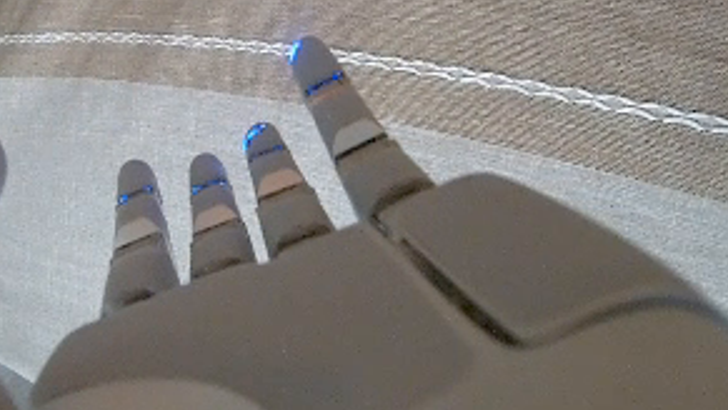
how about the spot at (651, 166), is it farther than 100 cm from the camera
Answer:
No
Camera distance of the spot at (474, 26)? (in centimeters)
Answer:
54.2
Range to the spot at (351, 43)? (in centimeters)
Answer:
56.9
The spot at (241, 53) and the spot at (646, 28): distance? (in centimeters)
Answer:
36.1
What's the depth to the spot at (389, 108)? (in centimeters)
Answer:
57.2
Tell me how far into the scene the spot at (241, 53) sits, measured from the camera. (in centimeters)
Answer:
60.2
